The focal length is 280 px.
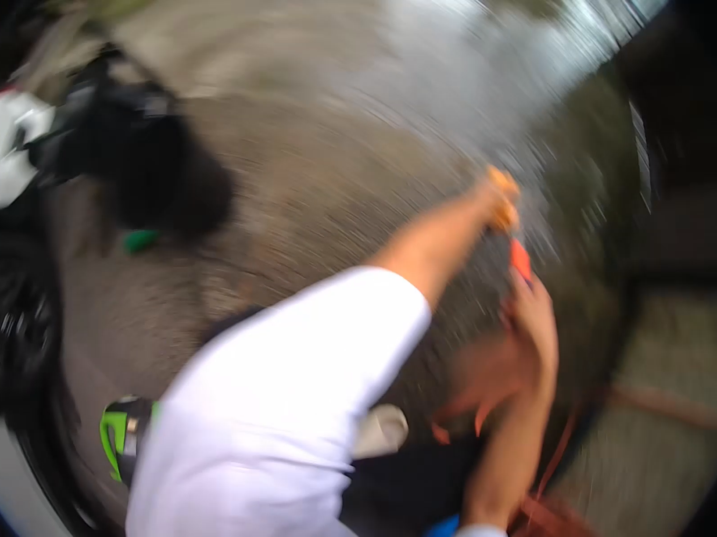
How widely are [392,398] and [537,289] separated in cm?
46.2

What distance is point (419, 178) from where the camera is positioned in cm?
64.0

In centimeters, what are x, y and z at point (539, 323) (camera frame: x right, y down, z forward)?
(24.0, 7.1, 30.1)

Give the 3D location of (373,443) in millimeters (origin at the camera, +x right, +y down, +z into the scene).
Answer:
(42, 436, 585)

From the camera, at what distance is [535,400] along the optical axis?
0.891 feet

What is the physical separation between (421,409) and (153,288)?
0.84 m

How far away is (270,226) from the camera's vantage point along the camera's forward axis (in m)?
0.63

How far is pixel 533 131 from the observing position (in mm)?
655

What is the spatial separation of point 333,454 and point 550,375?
301mm

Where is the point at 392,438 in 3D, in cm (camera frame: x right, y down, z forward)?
(8.9, 43.0, 59.8)

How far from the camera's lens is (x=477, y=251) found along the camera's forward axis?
633 millimetres

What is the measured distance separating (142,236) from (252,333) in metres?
0.78

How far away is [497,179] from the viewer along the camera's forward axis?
541 mm

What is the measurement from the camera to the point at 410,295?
250mm

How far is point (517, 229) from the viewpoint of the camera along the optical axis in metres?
0.49

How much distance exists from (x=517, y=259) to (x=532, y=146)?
50.1 cm

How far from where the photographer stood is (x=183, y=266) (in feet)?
2.13

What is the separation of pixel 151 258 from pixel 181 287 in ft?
0.51
